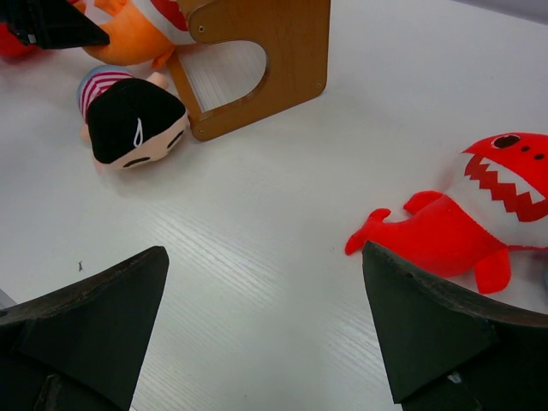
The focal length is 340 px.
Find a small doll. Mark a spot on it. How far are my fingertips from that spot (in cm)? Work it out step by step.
Where the fingertips would meet: pixel (263, 251), depth ~ 14.9 cm
Small doll: pixel (135, 120), depth ~ 36.6 cm
Forward = object depth - fingertip depth = 36.6 - 14.9 = 21.7 cm
Right of the fingertips ~ -14.7 cm
Down from the fingertips ~ -11.5 cm
Straight-line distance = sqrt(forward**2 + right**2 + down**2) = sqrt(21.7**2 + (-14.7)**2 + (-11.5)**2) = 28.6 cm
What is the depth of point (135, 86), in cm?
37.5
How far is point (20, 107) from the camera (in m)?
0.517
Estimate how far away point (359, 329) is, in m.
0.334
